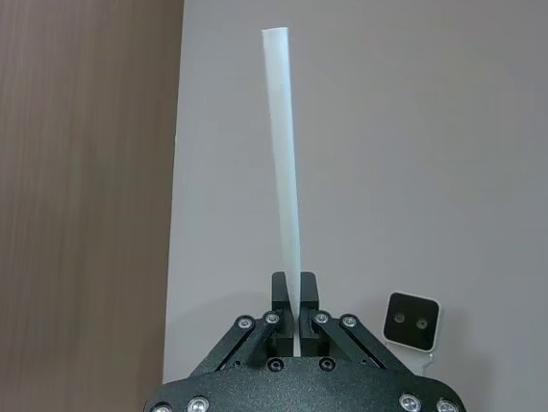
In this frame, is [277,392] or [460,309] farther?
[460,309]

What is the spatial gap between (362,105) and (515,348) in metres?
0.418

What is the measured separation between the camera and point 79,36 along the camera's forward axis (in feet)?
1.809

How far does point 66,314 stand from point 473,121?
25.58 inches

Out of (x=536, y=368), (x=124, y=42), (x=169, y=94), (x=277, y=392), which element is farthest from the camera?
(x=169, y=94)

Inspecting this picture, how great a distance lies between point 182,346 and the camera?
76.4 cm

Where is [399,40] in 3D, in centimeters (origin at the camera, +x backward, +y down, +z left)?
(-60.1, -26.7, -20.3)

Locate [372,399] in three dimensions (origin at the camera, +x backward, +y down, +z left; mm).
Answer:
(-113, 58, -29)

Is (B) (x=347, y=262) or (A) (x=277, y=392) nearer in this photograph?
(A) (x=277, y=392)

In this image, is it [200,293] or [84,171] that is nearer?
[84,171]

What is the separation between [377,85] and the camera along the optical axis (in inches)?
24.15

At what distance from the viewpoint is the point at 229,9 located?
0.754 m

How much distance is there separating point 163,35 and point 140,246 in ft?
1.423

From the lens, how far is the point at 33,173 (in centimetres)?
48.1

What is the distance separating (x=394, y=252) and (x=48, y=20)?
587 mm

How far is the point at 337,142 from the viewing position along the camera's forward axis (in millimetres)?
636

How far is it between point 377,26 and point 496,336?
1.666 ft

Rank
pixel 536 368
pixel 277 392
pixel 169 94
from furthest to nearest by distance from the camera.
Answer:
pixel 169 94
pixel 536 368
pixel 277 392

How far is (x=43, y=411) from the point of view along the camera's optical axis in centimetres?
50.7

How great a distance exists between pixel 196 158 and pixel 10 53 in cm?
36.9

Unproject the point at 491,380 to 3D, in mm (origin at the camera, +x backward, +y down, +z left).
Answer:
(-515, 240, -300)

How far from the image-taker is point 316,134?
0.652 meters

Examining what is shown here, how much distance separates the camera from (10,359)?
0.454 metres
